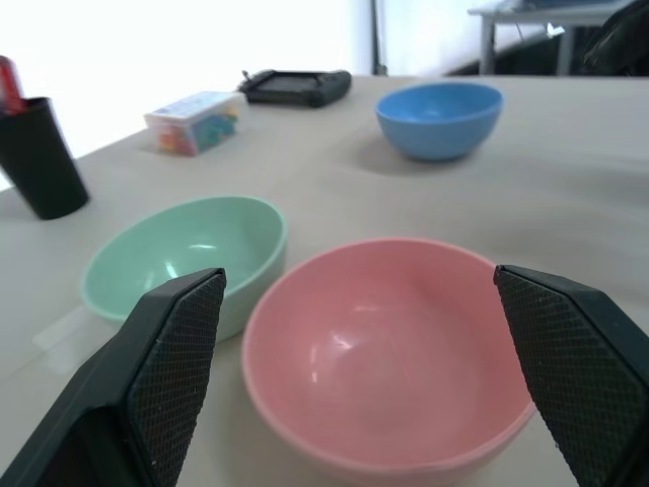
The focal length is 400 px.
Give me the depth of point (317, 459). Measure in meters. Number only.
0.144

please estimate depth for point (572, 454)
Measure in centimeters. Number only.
7.2

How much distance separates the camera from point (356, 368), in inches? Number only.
9.3

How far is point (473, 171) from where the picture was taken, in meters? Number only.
0.415

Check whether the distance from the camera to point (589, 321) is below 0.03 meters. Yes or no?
No

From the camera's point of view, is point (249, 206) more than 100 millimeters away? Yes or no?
Yes

